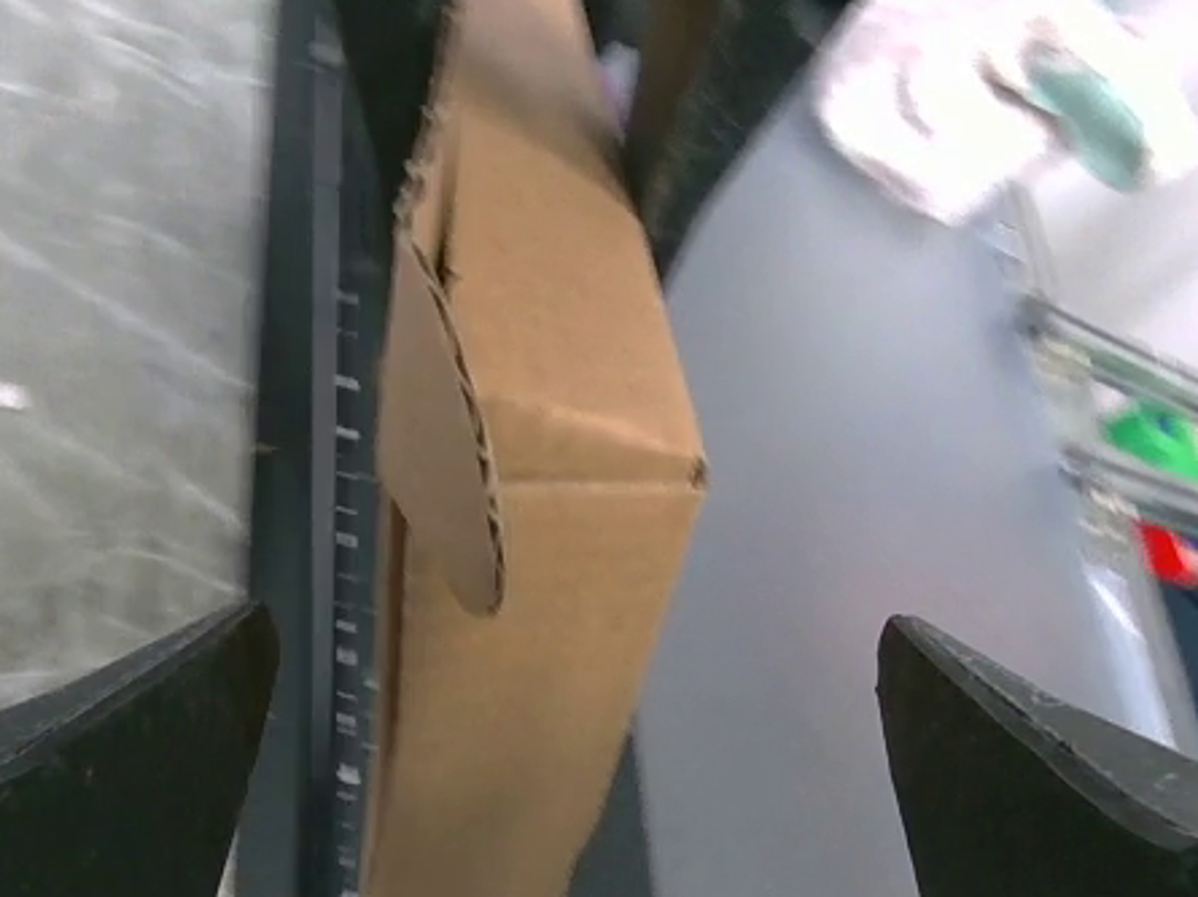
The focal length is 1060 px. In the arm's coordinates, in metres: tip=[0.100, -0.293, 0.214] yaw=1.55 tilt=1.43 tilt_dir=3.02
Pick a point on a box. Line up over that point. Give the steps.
Box: pixel (542, 470)
Spot straight below the gripper: (189, 862)
Gap right in the image ≈ -0.029 m (measured parallel to the ground, though from here the point appears right of the landing spot)
Gap up in the image ≈ -0.004 m
Image right, in the arm's axes = (cos(yaw), sin(yaw)) = (cos(1.55), sin(1.55)) = (0.021, 1.000)
Image up, in the arm's axes = (-sin(yaw), cos(yaw)) = (-1.000, 0.021)
Move = gap right · image right + gap up · image up = -0.029 · (0.021, 1.000) + (-0.004) · (-1.000, 0.021) = (0.003, -0.029) m
Target = tip + move = (0.100, -0.293) + (0.003, -0.029) = (0.103, -0.322) m
Length of the move = √(0.003² + (-0.029)²) = 0.029 m
Lined up to begin with (within 0.02 m)? 0.029 ≥ 0.02, so no
